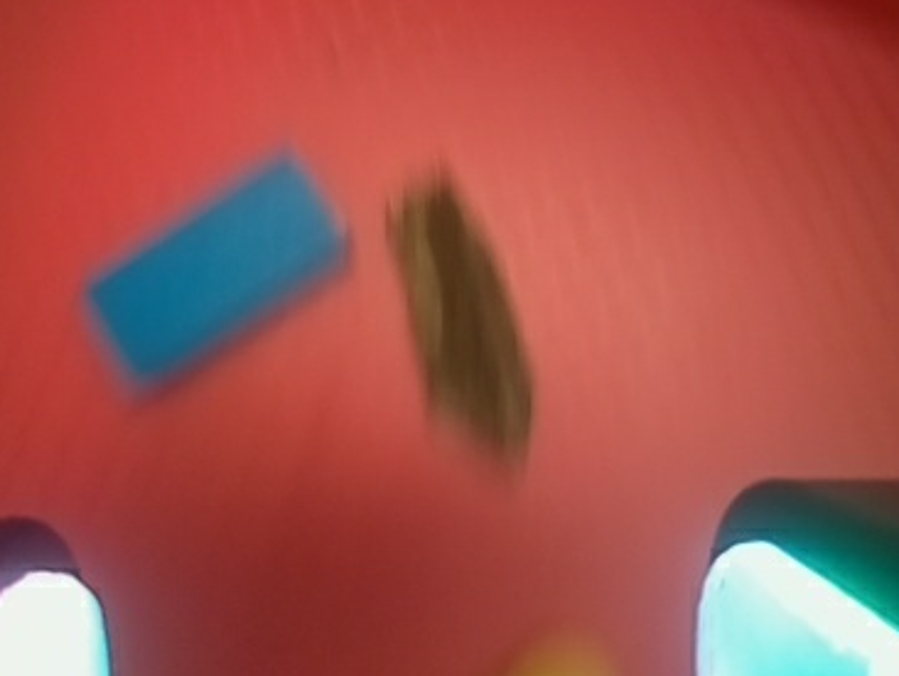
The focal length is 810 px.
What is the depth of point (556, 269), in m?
0.20
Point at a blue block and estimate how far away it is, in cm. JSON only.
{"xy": [222, 271], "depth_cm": 19.3}
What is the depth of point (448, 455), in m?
0.19
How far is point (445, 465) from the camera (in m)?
0.19
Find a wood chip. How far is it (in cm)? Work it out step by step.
Pixel: (463, 313)
Endpoints: (423, 186), (501, 460)
Size in the image = √((501 − 423)² + (460 − 186)²) = 285 px
Real size ≈ 6.8 cm
Depth = focal length × real size / size in the image = 810 × 6.8 / 285 = 19.3 cm
